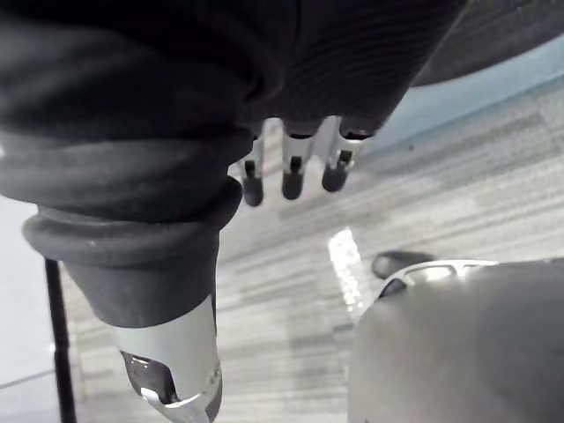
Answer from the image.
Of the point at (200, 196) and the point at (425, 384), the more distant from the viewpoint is the point at (425, 384).
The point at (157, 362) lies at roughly 0.07 metres from the camera.
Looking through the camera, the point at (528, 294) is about 0.14 metres away.
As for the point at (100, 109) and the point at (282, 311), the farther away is the point at (282, 311).
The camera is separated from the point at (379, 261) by 0.55 metres.
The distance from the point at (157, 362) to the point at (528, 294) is 0.18 metres.
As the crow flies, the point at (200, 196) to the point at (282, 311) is 0.64 metres.
